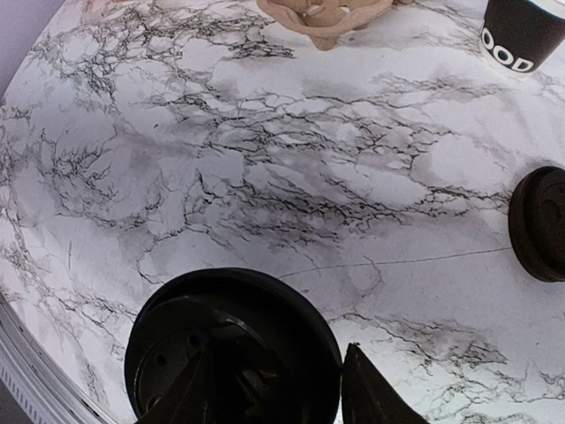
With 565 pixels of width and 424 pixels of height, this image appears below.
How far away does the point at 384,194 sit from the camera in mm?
210

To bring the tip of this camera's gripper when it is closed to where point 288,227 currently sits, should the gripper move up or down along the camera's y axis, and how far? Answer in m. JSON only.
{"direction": "up", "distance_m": 0.039}

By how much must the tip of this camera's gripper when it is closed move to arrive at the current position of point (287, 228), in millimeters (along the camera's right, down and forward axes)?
(8, -38, 127)

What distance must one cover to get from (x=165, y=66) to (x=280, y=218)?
8.19 inches

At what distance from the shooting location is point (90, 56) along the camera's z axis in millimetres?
329

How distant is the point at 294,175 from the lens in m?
0.228

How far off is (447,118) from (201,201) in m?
0.210

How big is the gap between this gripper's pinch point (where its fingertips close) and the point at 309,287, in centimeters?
11.6

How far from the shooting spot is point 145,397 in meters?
0.095

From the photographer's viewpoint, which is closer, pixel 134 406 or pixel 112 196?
pixel 134 406

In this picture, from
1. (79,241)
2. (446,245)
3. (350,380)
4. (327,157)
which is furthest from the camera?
(79,241)

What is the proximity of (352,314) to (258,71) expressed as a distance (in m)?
0.217

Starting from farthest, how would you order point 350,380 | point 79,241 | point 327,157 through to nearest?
point 79,241, point 327,157, point 350,380

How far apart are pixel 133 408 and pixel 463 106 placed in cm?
29.3

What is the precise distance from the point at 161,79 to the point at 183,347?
277 mm

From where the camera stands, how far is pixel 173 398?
6.4cm

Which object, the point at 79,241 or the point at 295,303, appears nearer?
the point at 295,303

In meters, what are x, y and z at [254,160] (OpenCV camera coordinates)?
(-0.016, -0.039, 0.238)

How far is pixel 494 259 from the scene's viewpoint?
0.181m

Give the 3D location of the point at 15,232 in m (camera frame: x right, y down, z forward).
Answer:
(-0.338, 0.030, 0.296)

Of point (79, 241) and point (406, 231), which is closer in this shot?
point (406, 231)

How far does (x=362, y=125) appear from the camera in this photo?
22.5 centimetres

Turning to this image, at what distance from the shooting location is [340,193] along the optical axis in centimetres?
21.8

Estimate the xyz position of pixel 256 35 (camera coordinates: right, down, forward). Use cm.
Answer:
(-1.9, -17.1, 26.8)

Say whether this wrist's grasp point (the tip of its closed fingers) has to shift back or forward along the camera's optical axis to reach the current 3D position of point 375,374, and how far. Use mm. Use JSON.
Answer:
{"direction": "back", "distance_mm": 20}

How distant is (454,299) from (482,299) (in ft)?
0.077

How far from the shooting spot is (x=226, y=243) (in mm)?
228
